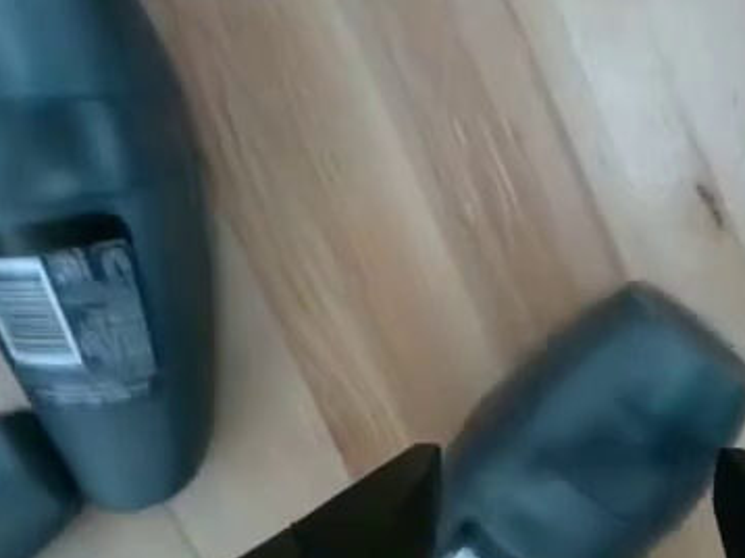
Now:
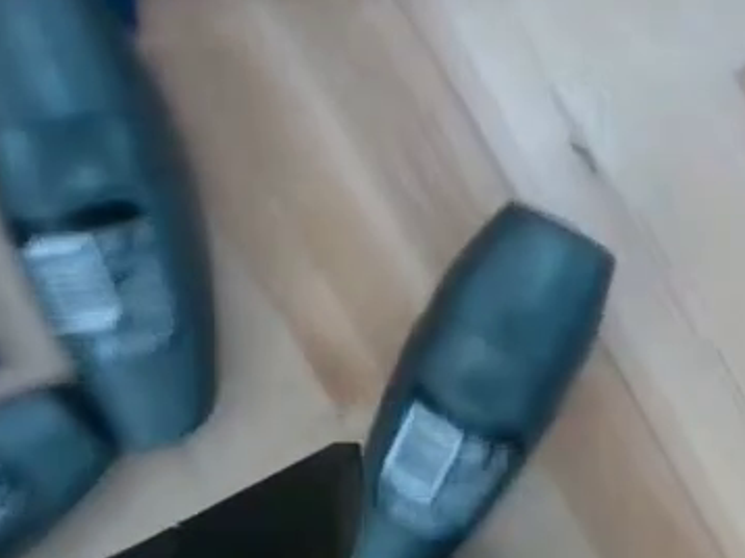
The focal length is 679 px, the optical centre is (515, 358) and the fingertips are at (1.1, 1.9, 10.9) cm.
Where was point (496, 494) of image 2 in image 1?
out of view
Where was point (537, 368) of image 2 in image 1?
[625, 523]
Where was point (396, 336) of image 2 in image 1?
[441, 412]
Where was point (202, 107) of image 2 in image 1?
[232, 88]
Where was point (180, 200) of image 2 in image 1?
[180, 211]
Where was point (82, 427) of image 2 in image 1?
[39, 468]
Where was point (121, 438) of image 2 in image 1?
[85, 490]
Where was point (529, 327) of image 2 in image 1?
[620, 463]
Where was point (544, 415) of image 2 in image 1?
out of view
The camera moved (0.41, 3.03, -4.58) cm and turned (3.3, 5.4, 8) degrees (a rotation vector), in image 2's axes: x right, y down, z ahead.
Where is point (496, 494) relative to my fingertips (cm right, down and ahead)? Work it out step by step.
In image 1: out of view, so can't triangulate
Depth by eye ~ 18.2 cm
Right of the camera = (x - centre x) * depth / focal length = (496 - 515) * 18.2 / 679 = -0.5 cm
Down from the camera = (y - centre y) * depth / focal length = (494 - 358) * 18.2 / 679 = 3.6 cm
Offset = (right, down, depth) - fingertips = (-0.5, 3.6, 18.2) - (1.1, 1.9, 10.9) = (-1.6, 1.7, 7.3) cm
Is that point where the fingertips would close? no
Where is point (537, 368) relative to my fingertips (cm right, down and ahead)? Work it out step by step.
In image 1: (625, 523)
Lens distortion: small
Corrected for the turn = (625, 523) rotated by (-3.3, -5.4, -8) degrees = (586, 550)
Disparity in y = 550 - 368 = 182 px
Pixels from centre = 550 - 358 = 192 px
Depth = (focal length * move down - pixels from centre * move ahead) / disparity = (679 * 3.03 - 192 * (-4.58)) / 182 = (2057.37 - (-879.36)) / 182 = 2936.73 / 182 = 16.1 cm
Right of the camera = (x - centre x) * depth / focal length = (537 - 515) * 16.1 / 679 = 0.5 cm
Down from the camera = (y - centre y) * depth / focal length = (368 - 358) * 16.1 / 679 = 0.2 cm
Offset = (right, down, depth) - fingertips = (0.5, 0.2, 16.1) - (1.1, 1.9, 10.9) = (-0.6, -1.7, 5.2) cm
Is that point where the fingertips would close? no
